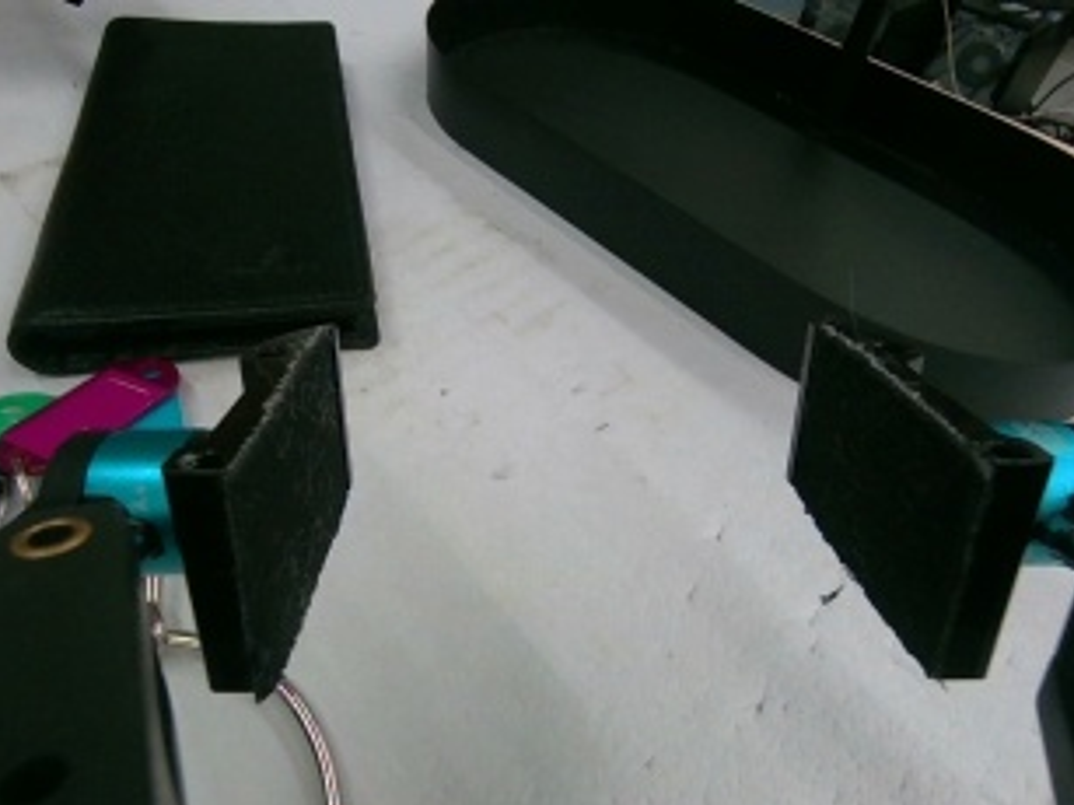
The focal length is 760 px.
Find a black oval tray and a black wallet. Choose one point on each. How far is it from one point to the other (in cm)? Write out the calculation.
Black oval tray: pixel (806, 190), depth ≈ 29.9 cm
Black wallet: pixel (204, 253), depth ≈ 21.8 cm
Offset in the image plane ≈ 20.9 cm
Depth offset = 29.9 - 21.8 = 8.1 cm
Straight-line distance = √(offset in the image plane² + depth offset²) = √(20.9² + 8.1²) = 22.4 cm
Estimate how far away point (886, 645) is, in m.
0.171
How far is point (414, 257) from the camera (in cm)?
25.0
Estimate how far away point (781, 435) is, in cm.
21.1
